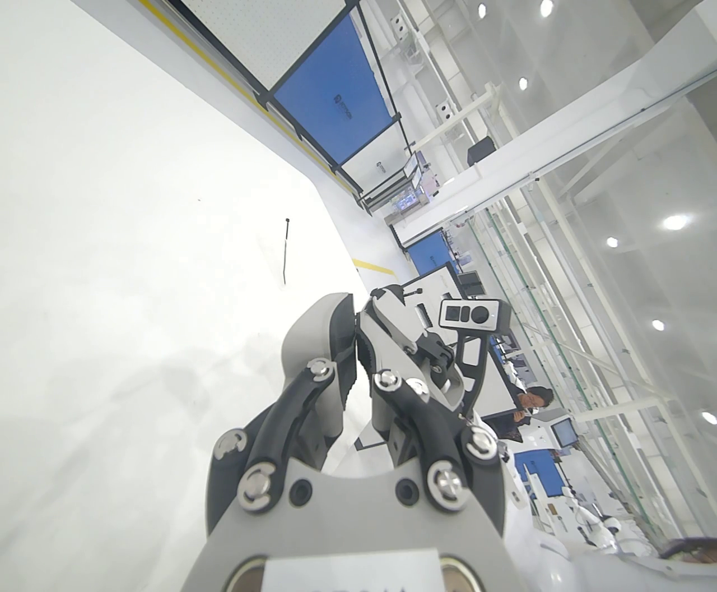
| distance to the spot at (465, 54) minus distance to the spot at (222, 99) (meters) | 2.3 |
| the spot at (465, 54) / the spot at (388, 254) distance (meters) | 3.3 |
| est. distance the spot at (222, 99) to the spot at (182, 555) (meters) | 2.1 |
